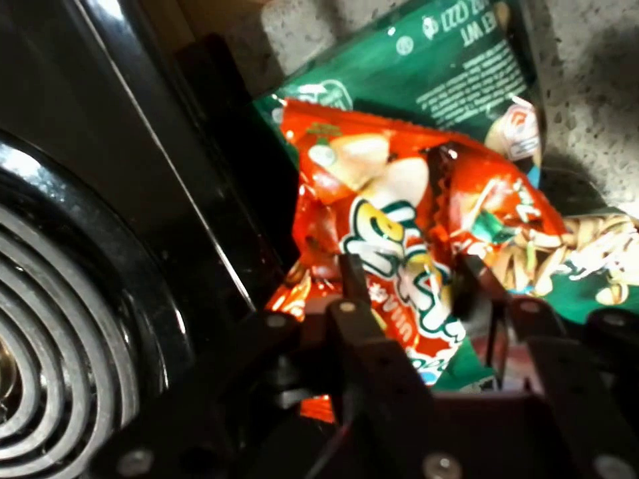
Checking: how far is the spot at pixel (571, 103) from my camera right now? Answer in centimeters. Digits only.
21.2
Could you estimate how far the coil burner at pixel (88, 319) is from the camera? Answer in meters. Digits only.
0.208
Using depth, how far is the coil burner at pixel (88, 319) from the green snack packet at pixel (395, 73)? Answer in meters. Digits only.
0.159
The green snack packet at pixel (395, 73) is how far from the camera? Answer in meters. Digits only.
0.161
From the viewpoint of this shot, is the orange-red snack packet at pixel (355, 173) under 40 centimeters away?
yes
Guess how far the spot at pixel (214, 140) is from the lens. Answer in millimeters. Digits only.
181
